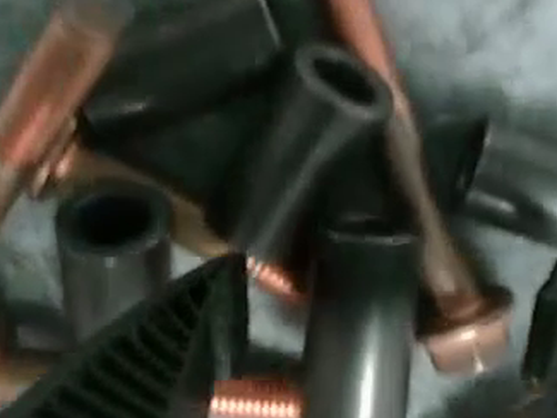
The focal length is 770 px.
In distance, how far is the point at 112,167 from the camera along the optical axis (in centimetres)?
13.5

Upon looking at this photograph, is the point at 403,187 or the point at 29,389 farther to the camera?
the point at 403,187

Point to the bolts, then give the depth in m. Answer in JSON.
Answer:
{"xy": [16, 161], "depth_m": 0.118}

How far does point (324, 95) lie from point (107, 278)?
0.148 ft

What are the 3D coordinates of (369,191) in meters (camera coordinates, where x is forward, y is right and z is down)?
(0.139, 0.016, -0.003)

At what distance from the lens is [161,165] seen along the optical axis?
143 mm

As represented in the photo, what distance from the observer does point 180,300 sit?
111mm

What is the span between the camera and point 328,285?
0.428ft

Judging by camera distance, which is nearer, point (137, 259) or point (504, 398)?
point (137, 259)

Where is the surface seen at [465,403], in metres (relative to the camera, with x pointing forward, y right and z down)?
(0.150, 0.035, 0.037)

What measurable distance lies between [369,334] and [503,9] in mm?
61

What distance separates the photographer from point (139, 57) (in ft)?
0.424

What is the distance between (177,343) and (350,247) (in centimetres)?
3.4

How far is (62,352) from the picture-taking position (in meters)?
0.153

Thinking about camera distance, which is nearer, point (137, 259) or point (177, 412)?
point (177, 412)

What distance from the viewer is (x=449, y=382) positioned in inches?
5.88

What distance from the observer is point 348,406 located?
0.133 m

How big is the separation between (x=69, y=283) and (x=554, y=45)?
92mm
